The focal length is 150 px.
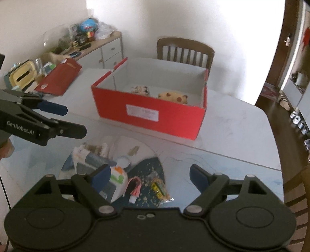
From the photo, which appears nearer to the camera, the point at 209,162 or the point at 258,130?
the point at 209,162

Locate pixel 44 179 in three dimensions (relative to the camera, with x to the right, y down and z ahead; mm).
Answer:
(-68, 32, 68)

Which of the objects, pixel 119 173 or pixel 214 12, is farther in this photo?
pixel 214 12

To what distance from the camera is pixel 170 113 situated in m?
0.322

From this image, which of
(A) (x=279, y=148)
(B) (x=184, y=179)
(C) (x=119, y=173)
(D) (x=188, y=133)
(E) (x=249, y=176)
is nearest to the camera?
(E) (x=249, y=176)

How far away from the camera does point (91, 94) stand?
50.4cm

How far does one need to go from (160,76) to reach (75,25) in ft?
3.480

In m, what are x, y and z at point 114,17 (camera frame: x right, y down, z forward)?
(-0.335, -0.932, 0.997)

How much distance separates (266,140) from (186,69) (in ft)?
1.116

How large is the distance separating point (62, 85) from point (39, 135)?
1.768 ft

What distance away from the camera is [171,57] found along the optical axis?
3.743ft

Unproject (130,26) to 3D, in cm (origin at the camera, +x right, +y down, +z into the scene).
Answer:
(-19.5, -83.2, 103.6)

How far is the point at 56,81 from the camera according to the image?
0.522 metres

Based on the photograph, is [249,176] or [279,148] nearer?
[249,176]

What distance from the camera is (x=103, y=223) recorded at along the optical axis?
45mm

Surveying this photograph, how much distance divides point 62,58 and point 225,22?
110.7cm

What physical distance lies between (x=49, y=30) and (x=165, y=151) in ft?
3.547

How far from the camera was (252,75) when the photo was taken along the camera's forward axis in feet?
3.243

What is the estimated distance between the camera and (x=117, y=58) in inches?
46.25

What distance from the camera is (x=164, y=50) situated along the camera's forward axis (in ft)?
3.619

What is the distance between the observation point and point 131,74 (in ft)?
1.700

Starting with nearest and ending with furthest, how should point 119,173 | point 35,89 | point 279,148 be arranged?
point 119,173
point 35,89
point 279,148

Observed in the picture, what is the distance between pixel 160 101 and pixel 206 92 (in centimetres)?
11.4
